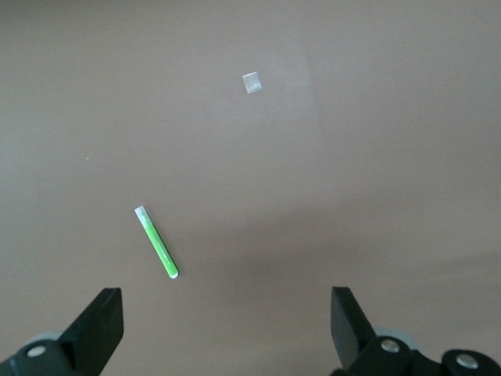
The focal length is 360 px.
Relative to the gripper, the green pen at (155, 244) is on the left.
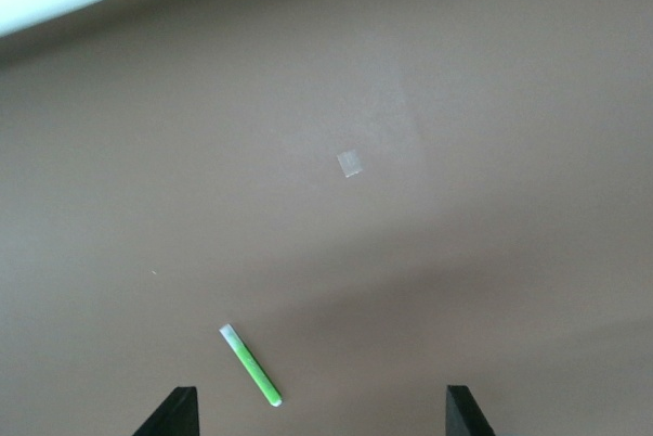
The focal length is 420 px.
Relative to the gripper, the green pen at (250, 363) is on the left.
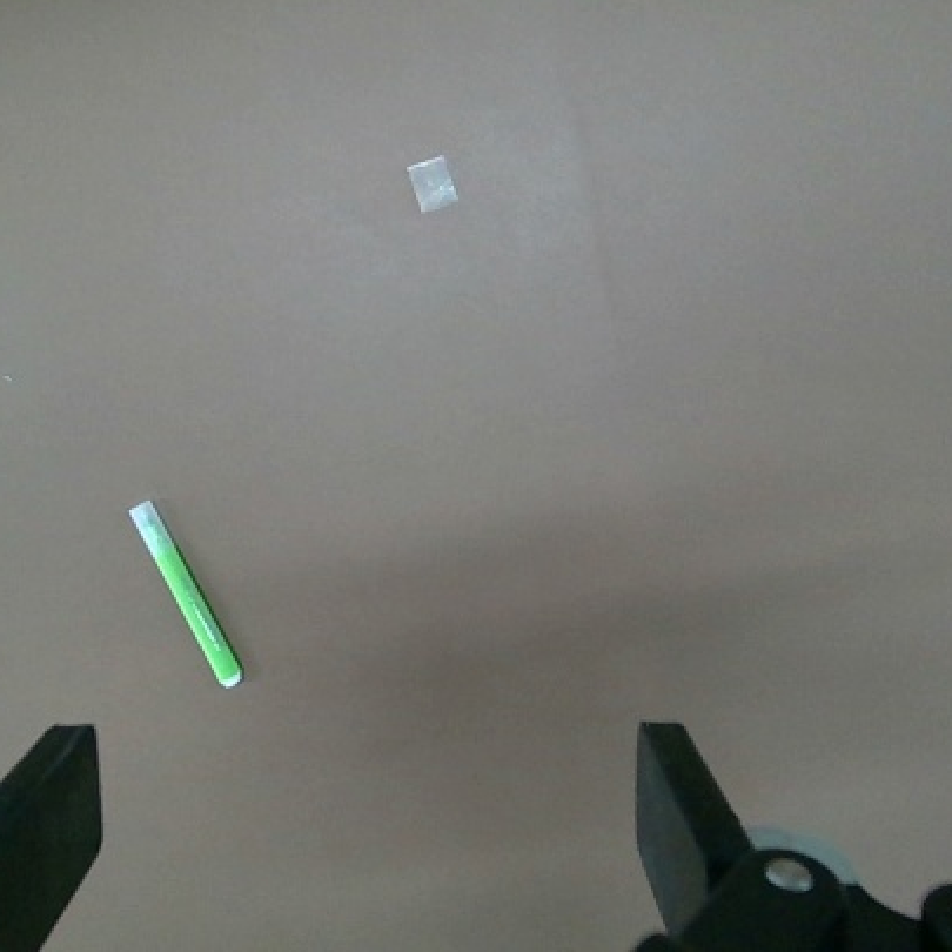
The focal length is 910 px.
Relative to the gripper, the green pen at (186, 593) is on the left.
